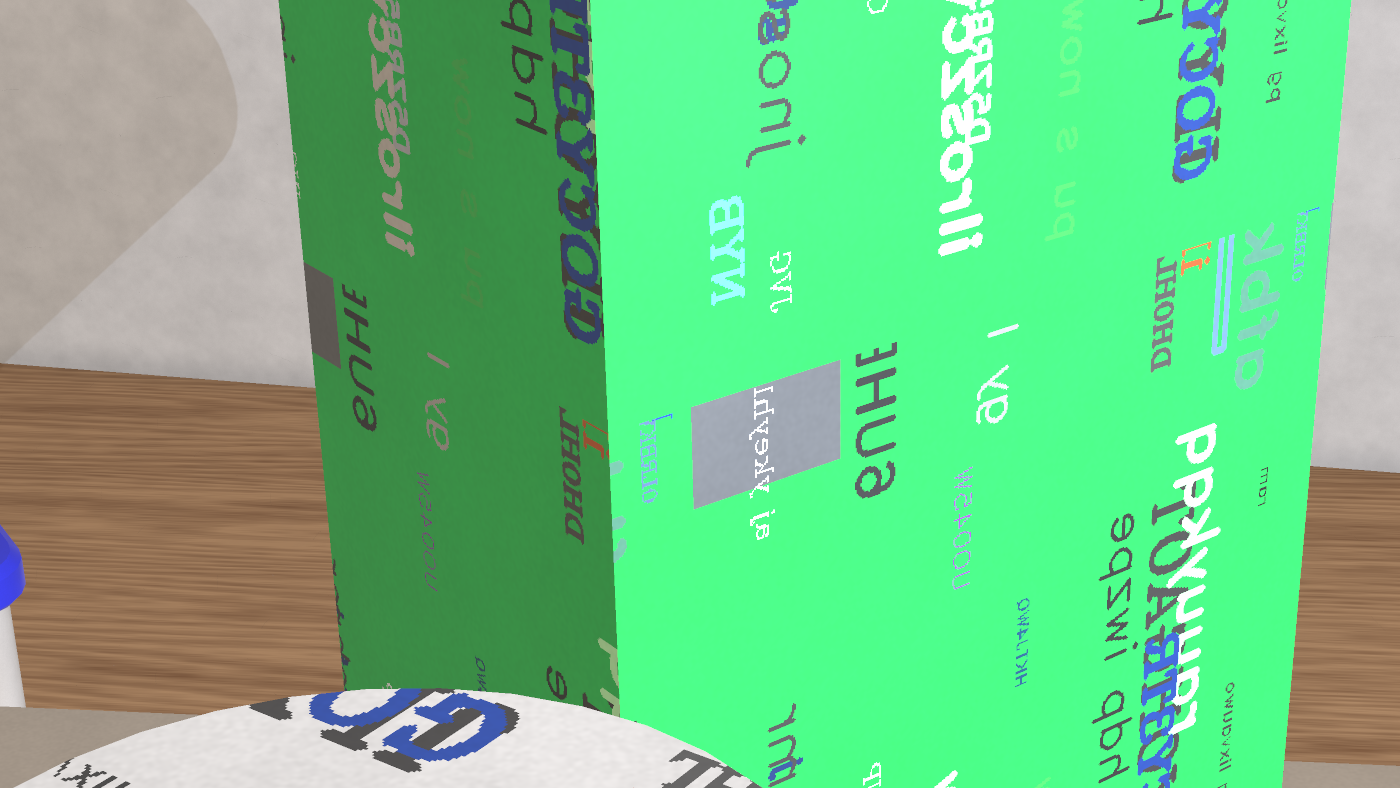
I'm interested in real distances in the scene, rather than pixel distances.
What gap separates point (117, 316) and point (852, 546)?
2737 millimetres

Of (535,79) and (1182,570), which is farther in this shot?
(1182,570)

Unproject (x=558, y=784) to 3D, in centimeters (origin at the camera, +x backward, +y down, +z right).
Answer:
(-17.2, 2.8, -1.0)

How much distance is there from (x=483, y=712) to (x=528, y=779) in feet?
0.034

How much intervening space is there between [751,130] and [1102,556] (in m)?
0.080

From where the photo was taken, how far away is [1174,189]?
26.3cm

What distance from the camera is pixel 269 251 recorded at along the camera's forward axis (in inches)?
110.23

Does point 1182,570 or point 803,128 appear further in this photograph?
point 1182,570

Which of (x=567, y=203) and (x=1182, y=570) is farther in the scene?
(x=1182, y=570)

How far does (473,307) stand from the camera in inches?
9.46

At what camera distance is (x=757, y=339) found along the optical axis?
23.3 cm

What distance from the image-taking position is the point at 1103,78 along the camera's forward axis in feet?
0.823

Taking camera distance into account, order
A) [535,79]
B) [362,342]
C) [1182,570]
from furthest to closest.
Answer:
1. [1182,570]
2. [362,342]
3. [535,79]

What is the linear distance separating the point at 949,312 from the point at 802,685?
0.043 m

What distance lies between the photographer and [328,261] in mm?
265

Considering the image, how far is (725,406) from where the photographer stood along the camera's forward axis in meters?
0.233

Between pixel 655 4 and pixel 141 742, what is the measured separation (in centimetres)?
8.0

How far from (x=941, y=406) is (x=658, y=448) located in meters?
0.037

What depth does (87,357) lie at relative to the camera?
2.920 metres

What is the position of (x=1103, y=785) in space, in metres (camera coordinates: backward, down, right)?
(-0.290, 0.048, 0.050)

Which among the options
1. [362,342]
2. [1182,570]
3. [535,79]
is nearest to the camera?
[535,79]

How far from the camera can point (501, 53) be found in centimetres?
22.3

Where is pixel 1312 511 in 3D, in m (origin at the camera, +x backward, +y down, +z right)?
(-2.492, 0.124, 0.646)
